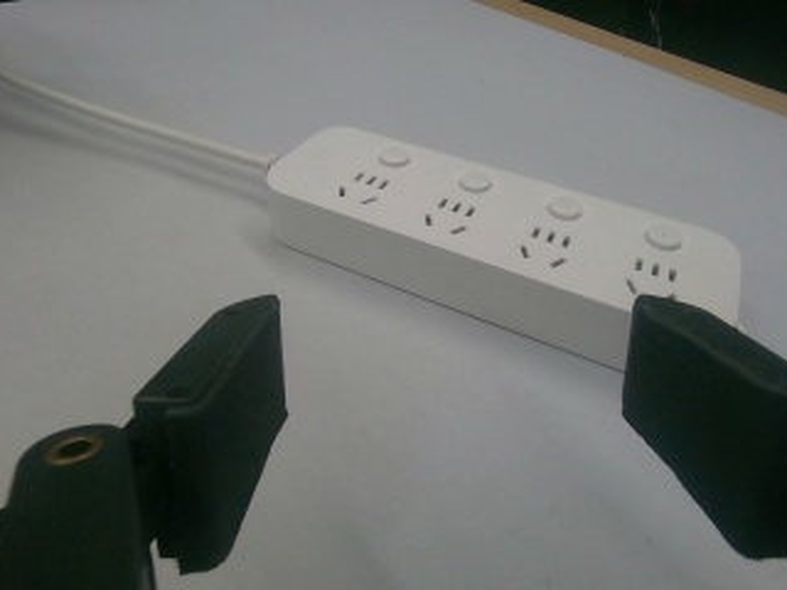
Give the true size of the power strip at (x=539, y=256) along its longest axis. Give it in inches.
Roughly 7.4 in.
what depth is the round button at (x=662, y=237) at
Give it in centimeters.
Roughly 21.7 cm.
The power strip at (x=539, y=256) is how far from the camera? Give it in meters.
Roughly 0.208 m.
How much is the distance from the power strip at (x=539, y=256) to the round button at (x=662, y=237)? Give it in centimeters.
Roughly 5.4 cm.
